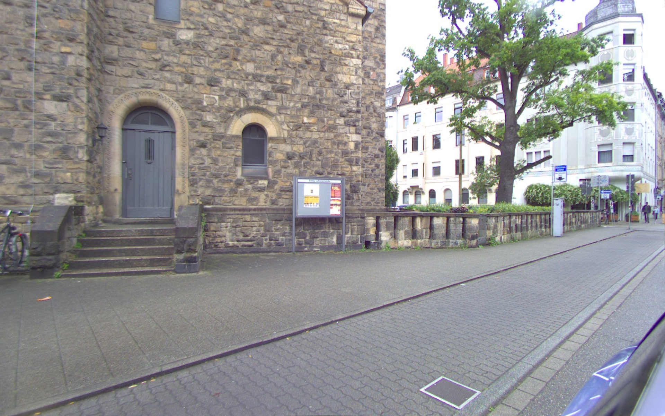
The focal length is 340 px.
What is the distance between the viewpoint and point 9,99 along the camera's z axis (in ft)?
22.0

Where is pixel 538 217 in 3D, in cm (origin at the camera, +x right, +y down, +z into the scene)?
(926, 57, 1515)

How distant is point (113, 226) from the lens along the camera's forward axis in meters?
7.97

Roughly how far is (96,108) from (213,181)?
293 centimetres

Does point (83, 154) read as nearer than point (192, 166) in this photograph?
Yes

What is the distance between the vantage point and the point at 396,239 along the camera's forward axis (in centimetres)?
1026

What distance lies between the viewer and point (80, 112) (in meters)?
7.08

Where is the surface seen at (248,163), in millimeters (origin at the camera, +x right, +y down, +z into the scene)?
(-2171, -1054, 9369)

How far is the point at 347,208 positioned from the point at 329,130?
2.21 m

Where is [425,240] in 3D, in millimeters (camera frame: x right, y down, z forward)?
(2980, 1059, 10537)

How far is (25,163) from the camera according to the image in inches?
268

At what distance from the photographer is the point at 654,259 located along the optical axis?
9188mm

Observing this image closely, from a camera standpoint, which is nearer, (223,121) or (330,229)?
(223,121)

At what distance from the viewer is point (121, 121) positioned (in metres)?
8.42

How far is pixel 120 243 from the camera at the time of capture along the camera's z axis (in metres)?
6.93

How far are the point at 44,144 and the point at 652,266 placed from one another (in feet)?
45.6

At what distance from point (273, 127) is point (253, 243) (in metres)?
3.04

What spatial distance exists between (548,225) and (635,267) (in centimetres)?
845

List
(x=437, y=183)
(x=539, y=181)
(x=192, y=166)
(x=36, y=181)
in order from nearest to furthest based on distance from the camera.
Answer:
1. (x=36, y=181)
2. (x=192, y=166)
3. (x=539, y=181)
4. (x=437, y=183)

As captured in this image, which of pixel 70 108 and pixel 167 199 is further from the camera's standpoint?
pixel 167 199

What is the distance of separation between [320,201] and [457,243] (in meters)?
4.72

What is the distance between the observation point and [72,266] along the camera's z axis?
20.3 ft

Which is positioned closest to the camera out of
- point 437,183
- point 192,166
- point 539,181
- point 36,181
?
point 36,181
